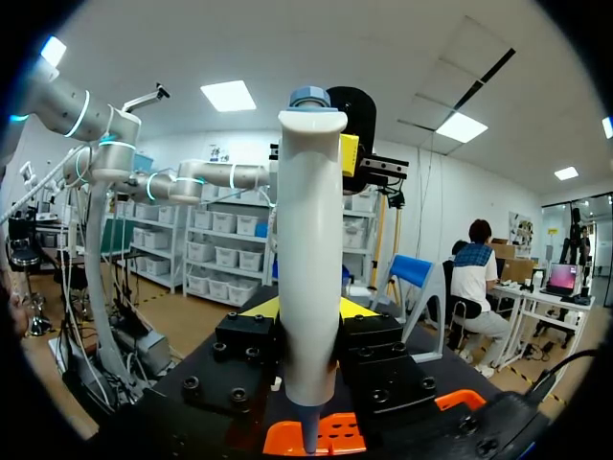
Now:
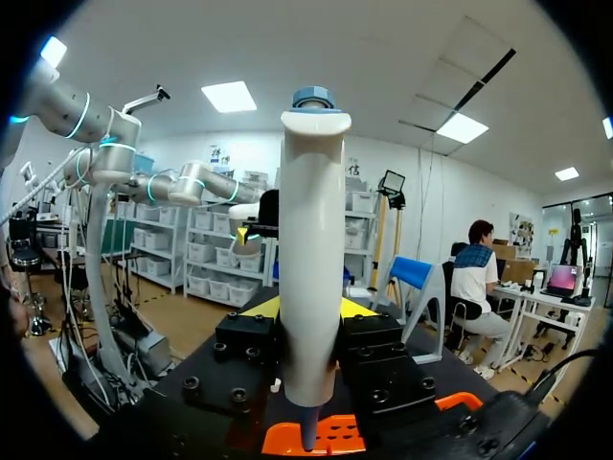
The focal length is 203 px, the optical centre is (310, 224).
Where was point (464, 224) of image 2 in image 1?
[463, 223]
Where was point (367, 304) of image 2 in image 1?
[366, 303]
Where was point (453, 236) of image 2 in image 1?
[453, 234]
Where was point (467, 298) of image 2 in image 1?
[467, 297]
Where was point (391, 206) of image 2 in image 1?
[390, 205]
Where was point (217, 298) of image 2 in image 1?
[217, 298]
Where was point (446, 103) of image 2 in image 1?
[446, 102]
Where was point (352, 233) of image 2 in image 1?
[352, 232]
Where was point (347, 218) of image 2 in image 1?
[346, 217]
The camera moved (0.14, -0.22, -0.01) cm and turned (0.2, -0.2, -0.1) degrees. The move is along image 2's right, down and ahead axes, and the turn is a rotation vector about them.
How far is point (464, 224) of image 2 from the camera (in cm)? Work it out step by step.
Same point in image 1: (463, 223)
Lens distortion: too large to triangulate
Estimated depth ≈ 267.6 cm
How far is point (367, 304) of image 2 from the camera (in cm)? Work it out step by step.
Same point in image 1: (366, 303)
Lens distortion: too large to triangulate
Estimated depth ≈ 85.5 cm
